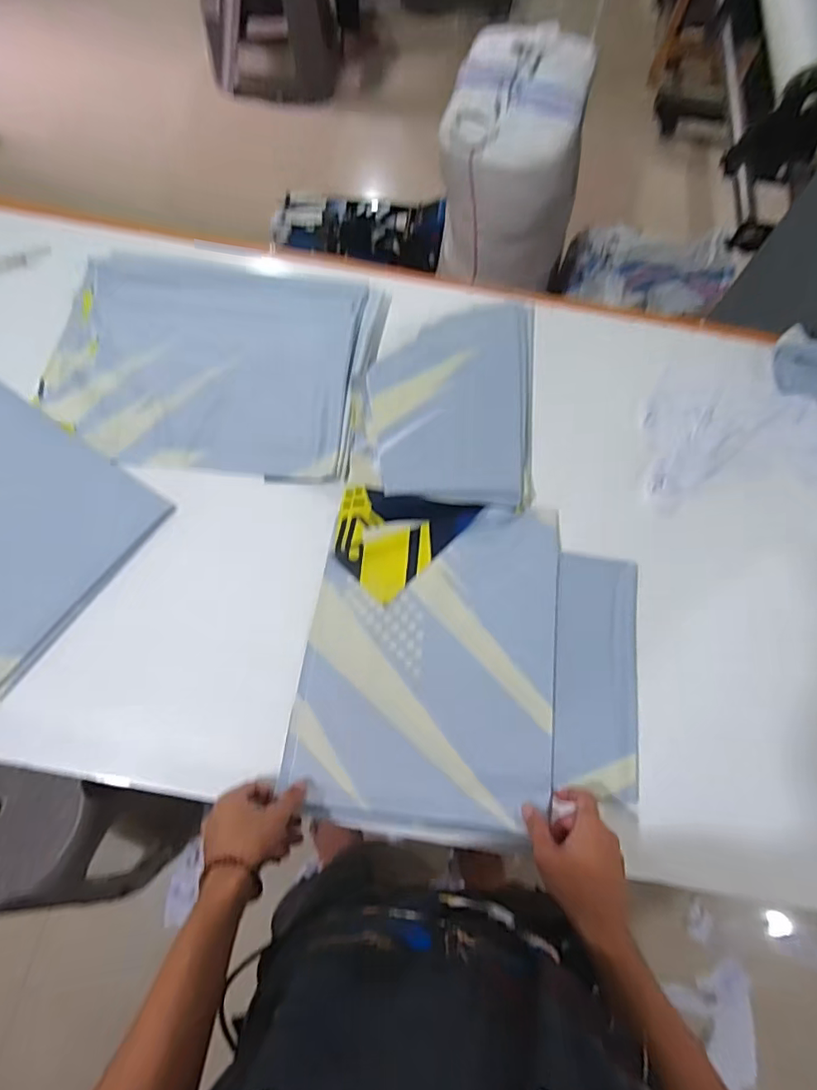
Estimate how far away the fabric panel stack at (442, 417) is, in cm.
76.3
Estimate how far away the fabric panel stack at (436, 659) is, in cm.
65.7
